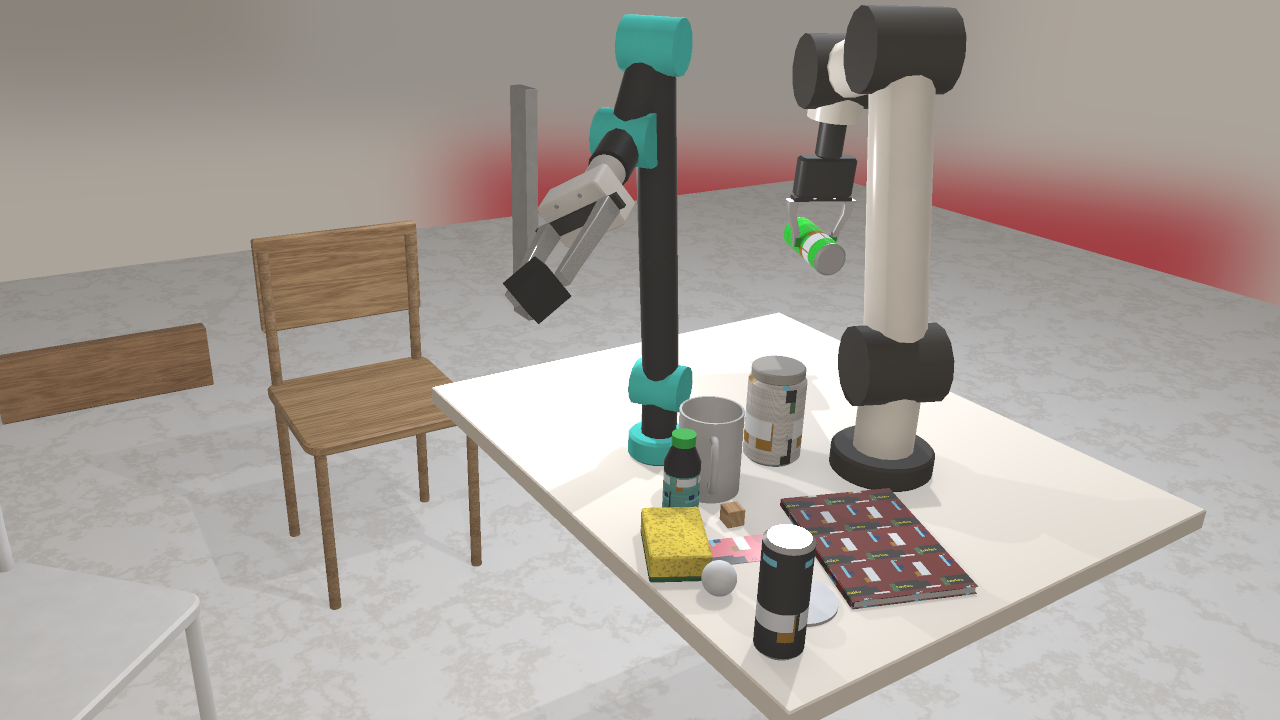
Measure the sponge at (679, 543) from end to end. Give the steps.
Physical size ≈ 7.5 cm
Edge pixels: (643, 545), (708, 543)
Size in pixels = √((708 − 643)² + (545 − 543)²) = 65 px
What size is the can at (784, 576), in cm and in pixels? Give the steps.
Physical size ≈ 14.0 cm
Edge pixels: (777, 659), (790, 524)
Size in pixels = √((790 − 777)² + (659 − 524)²) = 136 px
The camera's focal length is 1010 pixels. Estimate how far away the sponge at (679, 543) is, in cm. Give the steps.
Distance from the camera = focal length × physical size ÷ size in pixels = 1010 × 7.5 ÷ 65 = 116.5 cm
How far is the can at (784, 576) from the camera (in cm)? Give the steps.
Distance from the camera = focal length × physical size ÷ size in pixels = 1010 × 14.0 ÷ 136 = 104.0 cm
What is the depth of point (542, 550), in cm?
279.0
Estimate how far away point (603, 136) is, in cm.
118.0
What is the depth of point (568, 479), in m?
1.362
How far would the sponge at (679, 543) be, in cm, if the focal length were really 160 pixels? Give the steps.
Distance from the camera = focal length × physical size ÷ size in pixels = 160 × 7.5 ÷ 65 = 18.5 cm
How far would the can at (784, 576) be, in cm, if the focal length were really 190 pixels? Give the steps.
Distance from the camera = focal length × physical size ÷ size in pixels = 190 × 14.0 ÷ 136 = 19.6 cm
